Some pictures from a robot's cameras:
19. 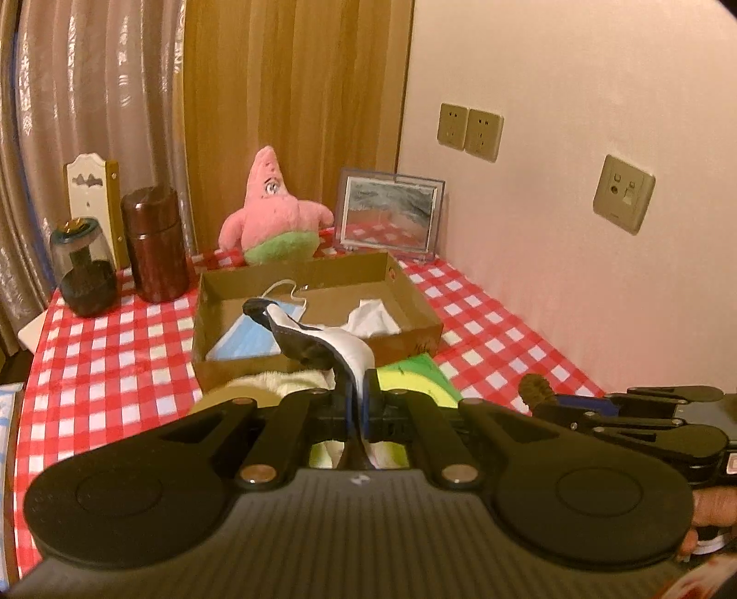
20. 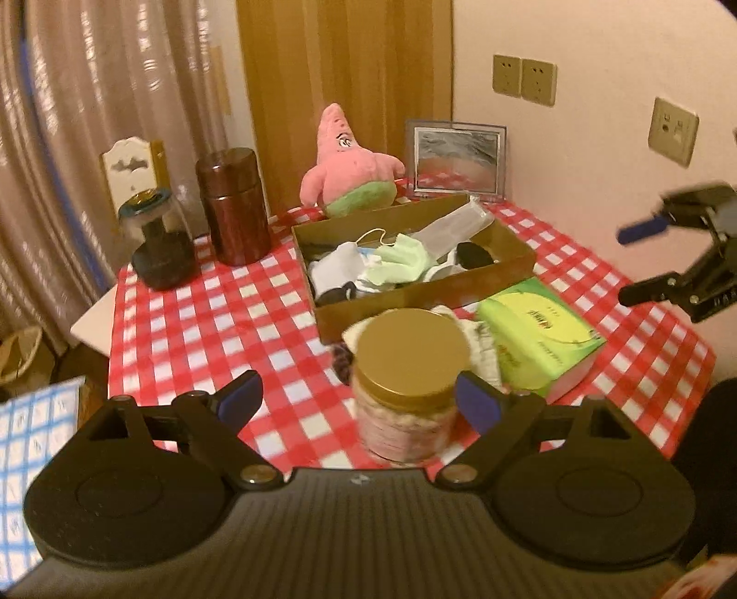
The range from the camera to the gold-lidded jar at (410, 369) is 25.2 centimeters.
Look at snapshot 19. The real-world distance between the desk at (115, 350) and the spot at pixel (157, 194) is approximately 27.2 centimeters.
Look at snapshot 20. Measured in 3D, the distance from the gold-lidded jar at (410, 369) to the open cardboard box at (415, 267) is 24.3 centimeters.
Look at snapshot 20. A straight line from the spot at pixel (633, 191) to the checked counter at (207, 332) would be 74.2 centimeters long.
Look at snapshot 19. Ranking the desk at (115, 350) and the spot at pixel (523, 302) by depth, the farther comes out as the spot at pixel (523, 302).
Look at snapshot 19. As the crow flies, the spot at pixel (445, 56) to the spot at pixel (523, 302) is 53.2 centimeters.
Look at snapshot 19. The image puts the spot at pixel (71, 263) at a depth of 44.2 centimeters.
